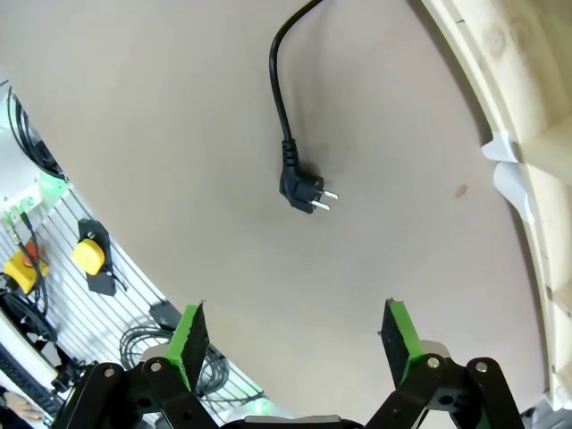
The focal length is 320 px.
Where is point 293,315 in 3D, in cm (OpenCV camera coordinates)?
(0.8, 11.4, 37.9)

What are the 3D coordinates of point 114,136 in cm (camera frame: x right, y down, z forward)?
(-18.2, -9.0, 30.3)

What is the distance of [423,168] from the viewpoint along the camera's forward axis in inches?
11.94

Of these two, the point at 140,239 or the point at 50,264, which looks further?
the point at 50,264

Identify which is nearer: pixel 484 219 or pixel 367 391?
pixel 484 219

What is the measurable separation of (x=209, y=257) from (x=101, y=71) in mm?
239

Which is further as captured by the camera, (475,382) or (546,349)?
(546,349)

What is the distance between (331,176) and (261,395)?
0.55 metres

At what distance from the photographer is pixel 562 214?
239 mm

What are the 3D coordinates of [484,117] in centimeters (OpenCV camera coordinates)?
(20.3, -10.7, 27.7)

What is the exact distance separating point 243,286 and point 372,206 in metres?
0.17

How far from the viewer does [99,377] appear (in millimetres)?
82

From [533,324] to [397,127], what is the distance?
1.269 ft

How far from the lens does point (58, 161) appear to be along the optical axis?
0.31 meters

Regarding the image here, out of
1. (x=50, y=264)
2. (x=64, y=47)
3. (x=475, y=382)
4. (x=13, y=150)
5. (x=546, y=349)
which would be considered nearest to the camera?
(x=475, y=382)

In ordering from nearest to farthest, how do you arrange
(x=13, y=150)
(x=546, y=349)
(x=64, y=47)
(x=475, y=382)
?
(x=475, y=382), (x=64, y=47), (x=546, y=349), (x=13, y=150)

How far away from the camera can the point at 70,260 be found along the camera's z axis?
537 millimetres

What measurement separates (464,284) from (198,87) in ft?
1.23

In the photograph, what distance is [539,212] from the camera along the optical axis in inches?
9.55

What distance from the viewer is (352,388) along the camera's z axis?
43.1 cm

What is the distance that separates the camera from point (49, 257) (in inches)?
21.22

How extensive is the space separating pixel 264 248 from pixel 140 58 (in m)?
0.24

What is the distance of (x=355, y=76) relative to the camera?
27.3 cm
